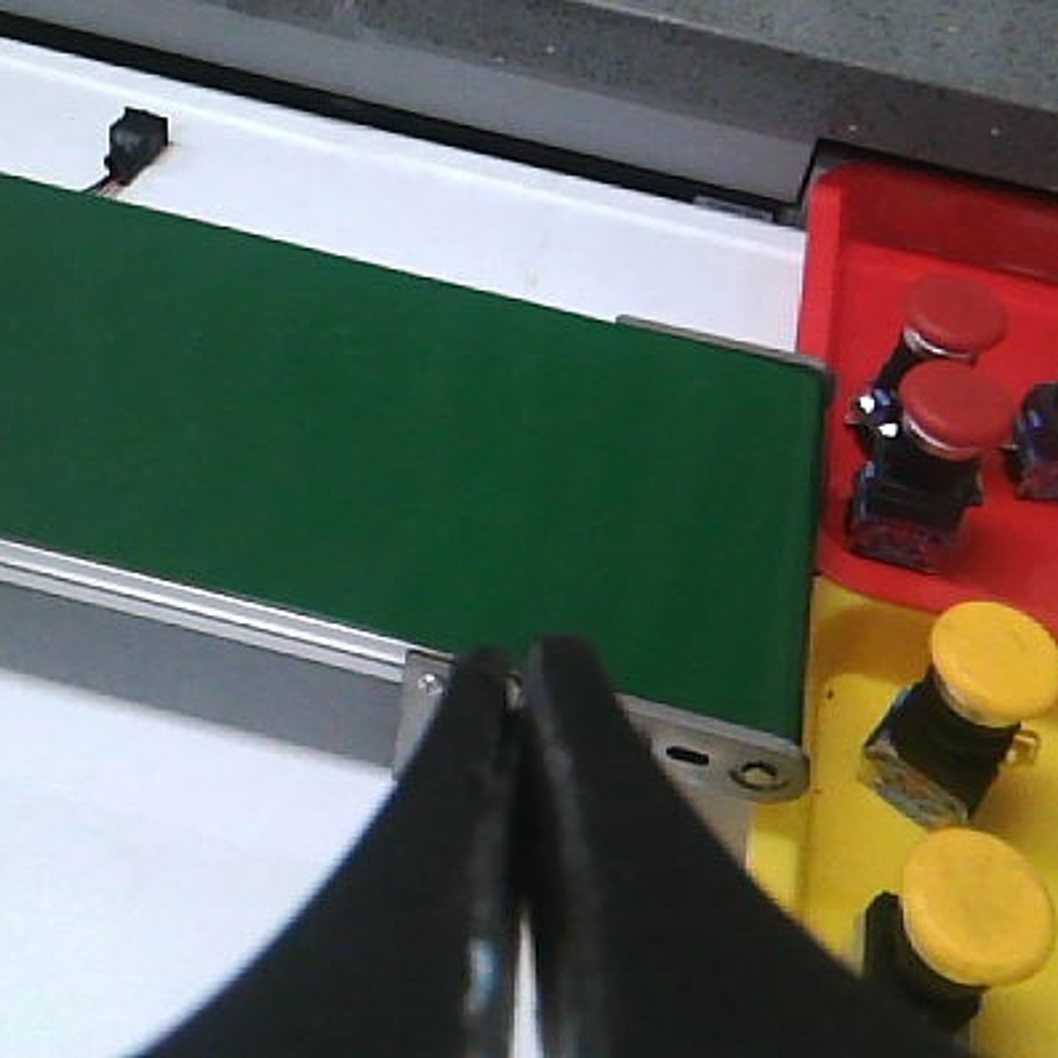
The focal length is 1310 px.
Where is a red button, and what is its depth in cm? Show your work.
Position in the image: (952, 313)
Edge pixels: (904, 313), (1003, 313)
Size in the image = 1003 - 904 = 99 px
Real size: about 3.5 cm
Depth = focal length * real size / size in the image = 1310 * 3.5 / 99 = 46.3 cm
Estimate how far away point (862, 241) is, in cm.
61.8
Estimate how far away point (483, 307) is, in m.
0.457
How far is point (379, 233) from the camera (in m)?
0.586
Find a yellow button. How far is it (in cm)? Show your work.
Position in the image: (976, 904)
Edge pixels: (976, 832), (976, 984)
Size in the image = 984 - 832 = 152 px
Real size: about 3.5 cm
Depth = focal length * real size / size in the image = 1310 * 3.5 / 152 = 30.2 cm
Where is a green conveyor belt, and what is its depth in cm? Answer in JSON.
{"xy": [435, 465], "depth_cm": 40.6}
